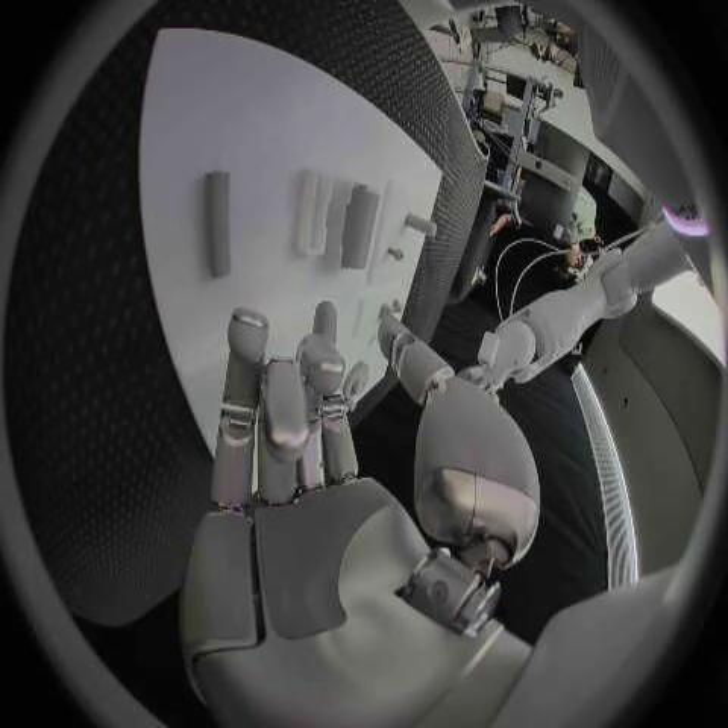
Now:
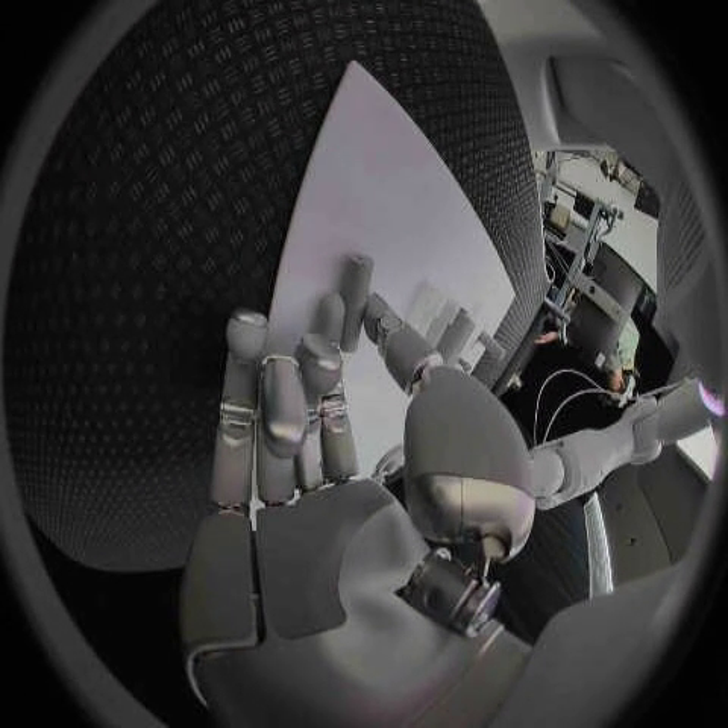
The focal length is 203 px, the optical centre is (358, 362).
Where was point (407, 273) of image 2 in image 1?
[282, 169]
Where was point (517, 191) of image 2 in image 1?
[407, 61]
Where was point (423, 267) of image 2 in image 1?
[301, 158]
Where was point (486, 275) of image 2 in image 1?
[391, 151]
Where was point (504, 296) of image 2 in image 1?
[427, 175]
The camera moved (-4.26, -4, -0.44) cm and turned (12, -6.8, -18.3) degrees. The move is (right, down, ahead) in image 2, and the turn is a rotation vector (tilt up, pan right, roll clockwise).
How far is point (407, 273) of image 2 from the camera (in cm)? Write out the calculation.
Match in image 1: (282, 169)
Lens distortion: too large to triangulate
Depth by eye ≈ 14.3 cm
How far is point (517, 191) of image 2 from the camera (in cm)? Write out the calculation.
Match in image 1: (407, 61)
Lens distortion: too large to triangulate
Depth by eye ≈ 16.3 cm
